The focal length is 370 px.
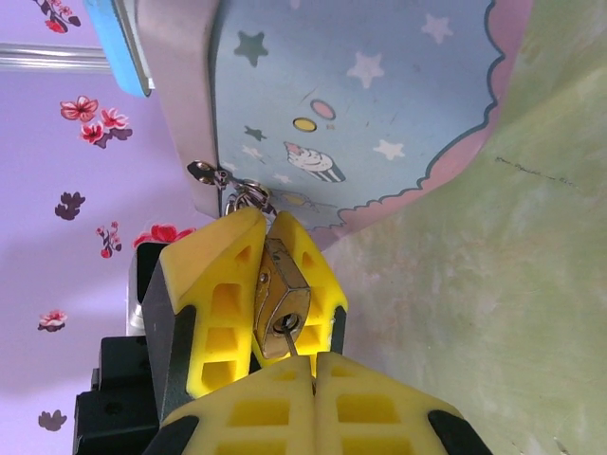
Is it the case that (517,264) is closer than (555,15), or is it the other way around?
(555,15)

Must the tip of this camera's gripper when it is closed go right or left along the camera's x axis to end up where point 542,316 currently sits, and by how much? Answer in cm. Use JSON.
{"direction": "right", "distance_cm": 8.3}

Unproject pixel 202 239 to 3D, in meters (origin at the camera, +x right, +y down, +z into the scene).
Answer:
(-0.034, 0.004, 0.121)

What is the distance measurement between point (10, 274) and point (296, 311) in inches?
29.74

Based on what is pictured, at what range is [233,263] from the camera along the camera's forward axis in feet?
0.368

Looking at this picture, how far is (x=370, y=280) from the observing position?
287 millimetres

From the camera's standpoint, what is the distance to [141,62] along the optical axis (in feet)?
0.862

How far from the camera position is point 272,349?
4.53 inches

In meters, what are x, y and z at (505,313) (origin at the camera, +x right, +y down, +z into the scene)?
(0.081, 0.034, 0.148)

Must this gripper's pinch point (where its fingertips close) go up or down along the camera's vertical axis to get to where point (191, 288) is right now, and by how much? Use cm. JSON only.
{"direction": "up", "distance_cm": 1.9}

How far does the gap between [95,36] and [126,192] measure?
30.9cm

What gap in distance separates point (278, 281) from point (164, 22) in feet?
0.228

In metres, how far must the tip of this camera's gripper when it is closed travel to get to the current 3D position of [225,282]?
0.038

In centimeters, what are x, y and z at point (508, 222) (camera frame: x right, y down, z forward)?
(8.0, -0.2, 14.5)

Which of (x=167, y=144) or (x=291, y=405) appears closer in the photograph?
(x=291, y=405)

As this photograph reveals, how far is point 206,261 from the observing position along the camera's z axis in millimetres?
111

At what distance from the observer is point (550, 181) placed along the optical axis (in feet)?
0.410

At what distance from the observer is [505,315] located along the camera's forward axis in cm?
14.9

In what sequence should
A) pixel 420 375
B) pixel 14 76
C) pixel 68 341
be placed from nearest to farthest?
pixel 420 375, pixel 68 341, pixel 14 76

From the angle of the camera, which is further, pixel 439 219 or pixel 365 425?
pixel 439 219

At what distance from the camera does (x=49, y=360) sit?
63.3cm

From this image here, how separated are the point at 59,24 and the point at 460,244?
32.31 inches

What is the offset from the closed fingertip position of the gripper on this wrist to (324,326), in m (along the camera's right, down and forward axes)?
(0.005, -0.002, 0.037)

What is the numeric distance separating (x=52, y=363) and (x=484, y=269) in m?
0.733

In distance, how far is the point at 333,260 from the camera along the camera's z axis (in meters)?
0.385

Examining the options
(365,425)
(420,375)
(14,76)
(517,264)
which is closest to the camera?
(365,425)

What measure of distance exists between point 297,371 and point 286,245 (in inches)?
1.96
